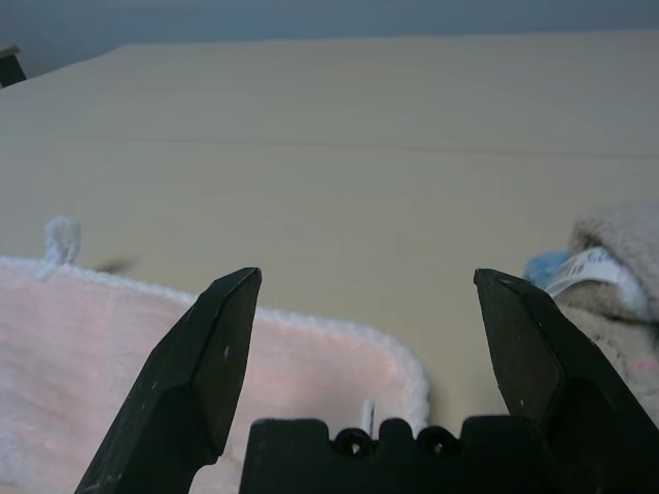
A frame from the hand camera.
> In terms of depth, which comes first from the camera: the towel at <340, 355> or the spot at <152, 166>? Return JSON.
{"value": "towel at <340, 355>"}
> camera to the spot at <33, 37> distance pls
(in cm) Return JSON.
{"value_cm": 117.4}
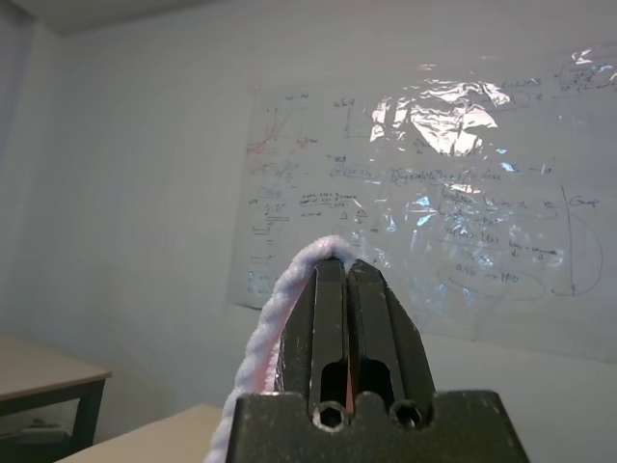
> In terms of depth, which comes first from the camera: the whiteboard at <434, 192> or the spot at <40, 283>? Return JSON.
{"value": "whiteboard at <434, 192>"}
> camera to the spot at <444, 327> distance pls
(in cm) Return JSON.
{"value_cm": 108.0}
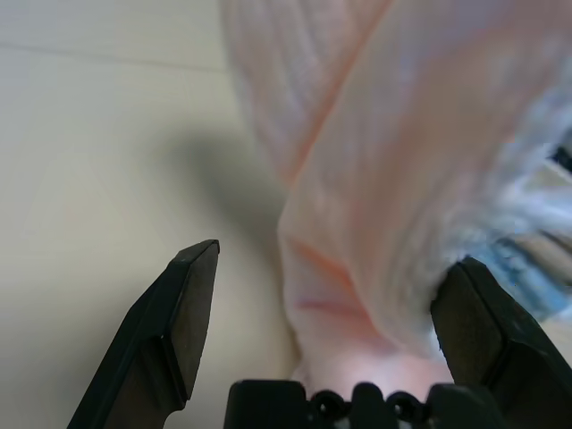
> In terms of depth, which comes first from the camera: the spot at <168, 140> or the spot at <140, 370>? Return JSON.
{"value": "spot at <140, 370>"}
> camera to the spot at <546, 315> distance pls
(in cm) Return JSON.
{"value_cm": 31.6}
